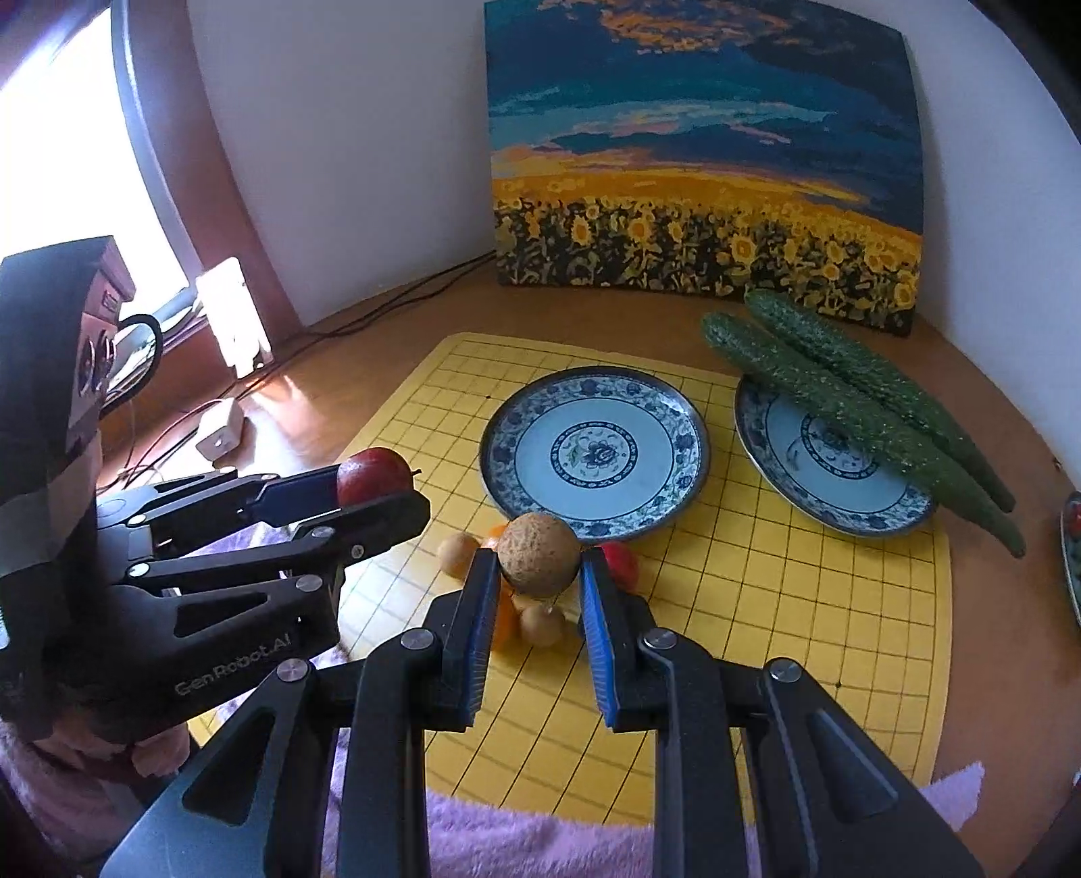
need distance the rough tan round fruit at (538,550) to the red fruit at (373,473)
(in centimeters)
Approximately 7.6 cm.

Not the length, the width: how wide is the rough tan round fruit at (538,550) (centimeters)?
Approximately 2.2 cm.

In three-dimensional space, how far apart are the sunflower painting at (696,147) and the blue-patterned plate at (606,449) (centimeters)?
Approximately 32.7 cm.

Of the red fruit at (373,473) and the rough tan round fruit at (538,550), which is a longer way from the camera?
The red fruit.

